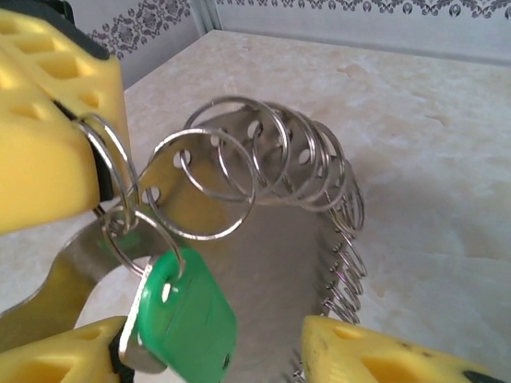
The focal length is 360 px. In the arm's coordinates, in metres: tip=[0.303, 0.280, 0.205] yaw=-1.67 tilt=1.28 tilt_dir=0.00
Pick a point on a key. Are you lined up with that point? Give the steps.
Key: at (184, 318)
Going straight down, the gripper lands at: (218, 334)
Error right in the picture ≈ -0.003 m
Error up in the picture ≈ -0.002 m
Picture right, in the arm's axes = (cos(yaw), sin(yaw)) = (cos(-1.67), sin(-1.67)) = (-0.099, -0.995)
Picture up, in the arm's axes = (-sin(yaw), cos(yaw)) = (0.995, -0.099)
Move = error right * picture right + error up * picture up = -0.003 * (-0.099, -0.995) + (-0.002) * (0.995, -0.099) = (-0.002, 0.003) m
New position = tip + move = (0.303, 0.280) + (-0.002, 0.003) = (0.301, 0.283) m
Length of the move = sqrt((-0.002)^2 + 0.003^2) = 0.004 m
Lined up (within 0.02 m)? 0.004 < 0.02, so yes
